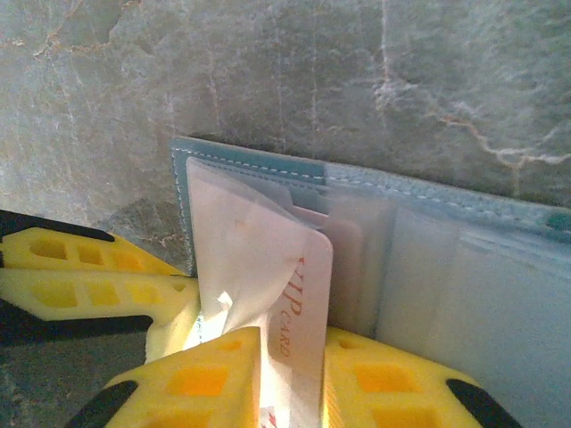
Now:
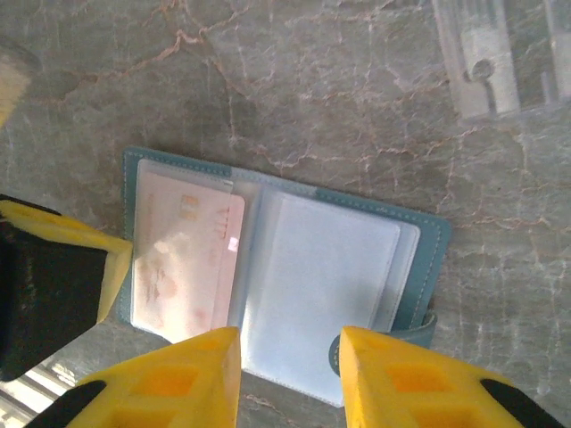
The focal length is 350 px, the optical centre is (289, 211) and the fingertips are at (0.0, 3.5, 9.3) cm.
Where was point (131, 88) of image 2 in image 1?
[187, 3]
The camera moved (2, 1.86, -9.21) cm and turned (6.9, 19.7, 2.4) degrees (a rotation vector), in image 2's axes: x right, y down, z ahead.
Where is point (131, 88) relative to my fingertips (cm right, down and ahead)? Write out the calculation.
Same point in image 1: (187, 3)
Lens distortion: small
Corrected for the turn = (187, 3) rotated by (-6.9, -19.7, -2.4) degrees = (39, 33)
Shift in x = 39 - 131 = -92 px
Pixels from centre = 39 - 289 = -250 px
Depth = (focal length × move right - pixels from centre × move ahead) / shift = (350 × 2 - (-250) × (-9.21)) / (-92) = (700 - 2302.5) / (-92) = -1602.5 / (-92) = 17.4 cm
Right of the camera = (x - centre x) × depth / focal length = (131 - 289) × 17.4 / 350 = -7.9 cm
Down from the camera = (y - centre y) × depth / focal length = (88 - 211) × 17.4 / 350 = -6.1 cm
Offset = (right, down, depth) - fingertips = (-7.9, -6.1, 17.4) - (0.0, 3.5, 9.3) = (-7.9, -9.6, 8.1) cm
Between the fingers? no
